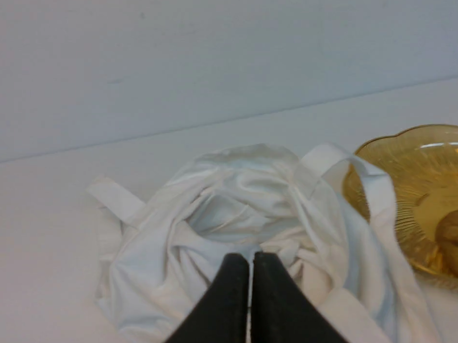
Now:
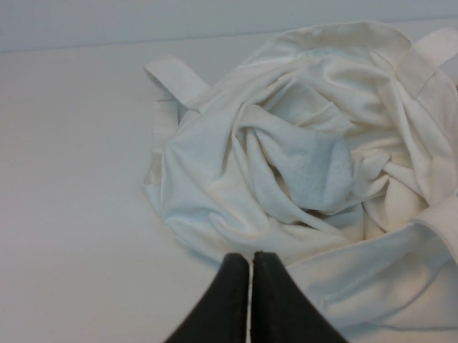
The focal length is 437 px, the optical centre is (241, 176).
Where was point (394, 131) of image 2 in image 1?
[300, 222]
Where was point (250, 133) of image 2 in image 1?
[181, 249]
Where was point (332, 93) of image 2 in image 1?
[246, 198]
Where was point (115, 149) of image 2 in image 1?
[65, 261]
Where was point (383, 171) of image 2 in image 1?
[296, 257]
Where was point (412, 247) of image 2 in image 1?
hidden
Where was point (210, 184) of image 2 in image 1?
[154, 293]
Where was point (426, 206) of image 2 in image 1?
[332, 285]
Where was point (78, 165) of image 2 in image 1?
[32, 282]
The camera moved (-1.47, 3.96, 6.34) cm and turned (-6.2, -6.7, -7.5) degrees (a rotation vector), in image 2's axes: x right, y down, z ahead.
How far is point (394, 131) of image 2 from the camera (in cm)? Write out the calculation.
Match in image 1: (300, 222)
Lens distortion: small
Without the rotation = (300, 222) rotated by (6.2, 6.7, 7.5) degrees = (349, 186)
Disparity in y = 186 − 131 = 55 px
Pixels from centre = 186 − 176 = 10 px
Depth = (focal length × move down − pixels from centre × move ahead) / disparity = (437 × 3.96 − 10 × 6.34) / 55 = (1730.52 − 63.4) / 55 = 1667.12 / 55 = 30.3 cm
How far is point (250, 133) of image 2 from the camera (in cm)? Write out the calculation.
Match in image 1: (181, 249)
Lens distortion: small
Without the rotation = (181, 249) rotated by (6.2, 6.7, 7.5) degrees = (227, 196)
Disparity in y = 196 − 133 = 63 px
Pixels from centre = 196 − 176 = 20 px
Depth = (focal length × move down − pixels from centre × move ahead) / disparity = (437 × 3.96 − 20 × 6.34) / 63 = (1730.52 − 126.8) / 63 = 1603.72 / 63 = 25.5 cm
